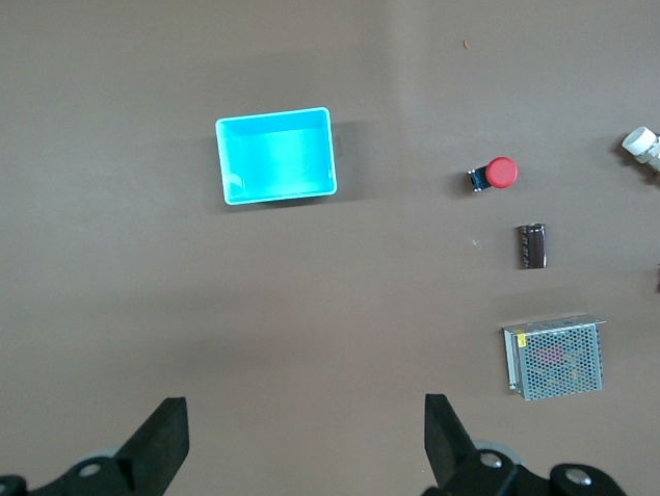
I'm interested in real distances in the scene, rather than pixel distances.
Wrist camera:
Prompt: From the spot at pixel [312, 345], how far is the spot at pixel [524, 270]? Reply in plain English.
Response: They're about 33 cm apart.

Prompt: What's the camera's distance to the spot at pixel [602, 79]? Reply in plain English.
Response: About 55 cm.

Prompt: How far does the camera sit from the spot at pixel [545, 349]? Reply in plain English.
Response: 56 cm from the camera.

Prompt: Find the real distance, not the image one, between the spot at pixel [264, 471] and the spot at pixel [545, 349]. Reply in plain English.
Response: I get 46 cm.

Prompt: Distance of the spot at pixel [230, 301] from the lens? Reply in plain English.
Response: Maybe 60 cm.

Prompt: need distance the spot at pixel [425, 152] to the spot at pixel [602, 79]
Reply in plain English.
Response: About 26 cm apart.

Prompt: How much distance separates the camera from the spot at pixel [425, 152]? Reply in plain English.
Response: I'd say 57 cm.

